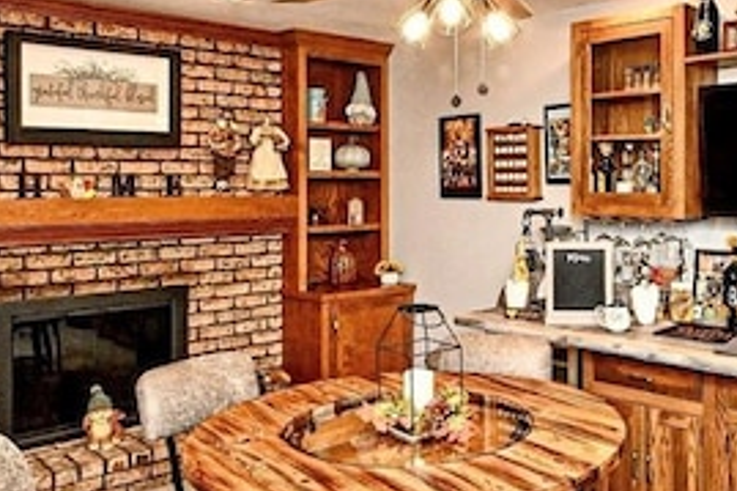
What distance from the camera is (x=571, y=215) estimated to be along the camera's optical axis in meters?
4.32

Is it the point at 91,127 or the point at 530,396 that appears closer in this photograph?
the point at 530,396

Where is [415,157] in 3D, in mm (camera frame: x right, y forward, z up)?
(346, 5574, 607)

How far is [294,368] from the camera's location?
5500mm

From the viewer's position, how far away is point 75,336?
4.79 m

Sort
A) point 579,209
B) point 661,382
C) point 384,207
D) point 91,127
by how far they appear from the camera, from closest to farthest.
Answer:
point 661,382, point 579,209, point 91,127, point 384,207

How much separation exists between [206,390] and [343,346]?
230cm

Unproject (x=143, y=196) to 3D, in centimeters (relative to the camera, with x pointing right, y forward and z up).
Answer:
(-122, 491, 30)

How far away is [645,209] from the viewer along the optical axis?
3.68m

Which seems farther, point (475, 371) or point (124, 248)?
point (124, 248)

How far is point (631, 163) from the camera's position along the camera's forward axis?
12.5ft

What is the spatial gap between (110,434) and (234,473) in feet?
9.24

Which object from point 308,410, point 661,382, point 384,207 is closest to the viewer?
point 308,410

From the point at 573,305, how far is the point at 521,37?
1754mm

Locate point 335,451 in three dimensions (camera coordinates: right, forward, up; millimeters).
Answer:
(-68, 2341, -552)

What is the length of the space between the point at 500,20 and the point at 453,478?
4.27ft

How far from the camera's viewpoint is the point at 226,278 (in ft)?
17.3

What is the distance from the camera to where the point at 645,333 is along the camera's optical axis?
348 centimetres

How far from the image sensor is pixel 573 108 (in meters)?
3.91

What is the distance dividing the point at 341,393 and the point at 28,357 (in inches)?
94.7

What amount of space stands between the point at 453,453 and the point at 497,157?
2837mm

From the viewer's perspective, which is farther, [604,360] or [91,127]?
[91,127]

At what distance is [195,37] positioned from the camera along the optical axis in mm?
5057
